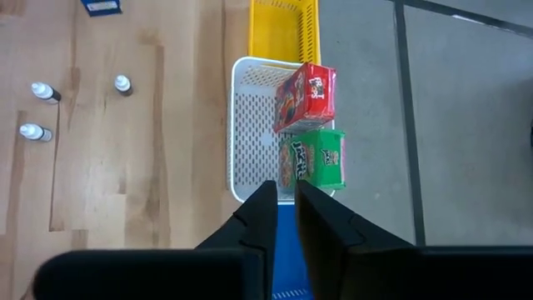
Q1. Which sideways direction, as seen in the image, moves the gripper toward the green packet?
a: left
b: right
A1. b

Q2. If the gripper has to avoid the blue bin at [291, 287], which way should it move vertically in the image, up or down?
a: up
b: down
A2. a

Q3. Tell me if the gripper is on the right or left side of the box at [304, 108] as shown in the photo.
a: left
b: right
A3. a

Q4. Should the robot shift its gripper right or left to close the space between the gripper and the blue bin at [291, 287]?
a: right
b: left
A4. a

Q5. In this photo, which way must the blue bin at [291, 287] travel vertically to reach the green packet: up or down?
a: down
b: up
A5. b

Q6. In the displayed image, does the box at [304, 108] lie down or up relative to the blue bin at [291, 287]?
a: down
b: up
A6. b

